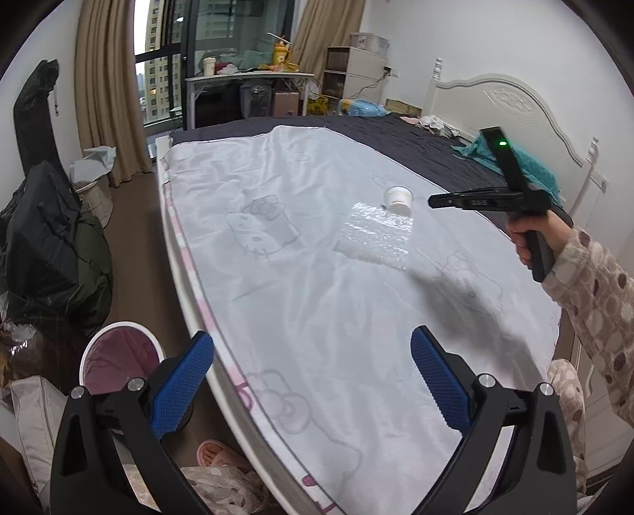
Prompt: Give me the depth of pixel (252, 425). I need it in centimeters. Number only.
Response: 18.5

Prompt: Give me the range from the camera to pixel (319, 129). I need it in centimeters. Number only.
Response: 97.6

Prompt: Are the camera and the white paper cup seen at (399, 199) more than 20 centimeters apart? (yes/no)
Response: yes

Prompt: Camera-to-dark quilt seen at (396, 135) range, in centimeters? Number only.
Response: 114.3

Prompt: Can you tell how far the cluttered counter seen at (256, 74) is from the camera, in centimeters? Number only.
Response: 135.0

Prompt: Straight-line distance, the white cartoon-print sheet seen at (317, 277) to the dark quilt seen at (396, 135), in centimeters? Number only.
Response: 116.3

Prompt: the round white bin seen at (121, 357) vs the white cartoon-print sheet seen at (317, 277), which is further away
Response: round white bin

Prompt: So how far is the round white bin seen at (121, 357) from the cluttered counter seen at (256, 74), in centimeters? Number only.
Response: 188.0

